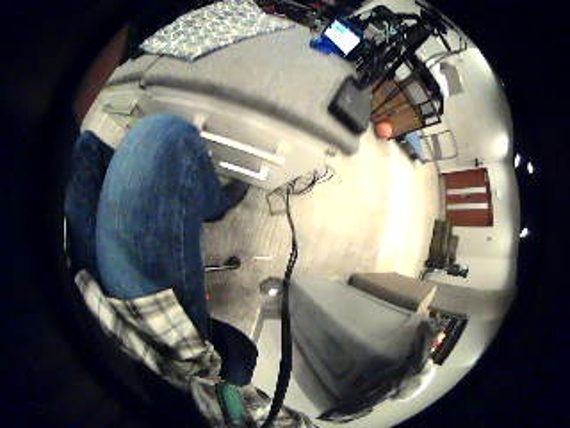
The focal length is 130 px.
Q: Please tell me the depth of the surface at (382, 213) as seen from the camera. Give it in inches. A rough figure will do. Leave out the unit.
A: 44
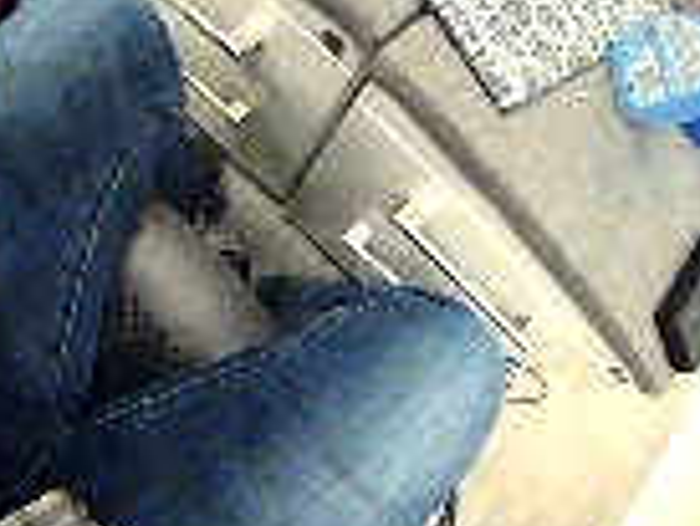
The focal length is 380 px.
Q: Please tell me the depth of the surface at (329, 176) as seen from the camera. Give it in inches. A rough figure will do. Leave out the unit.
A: 18
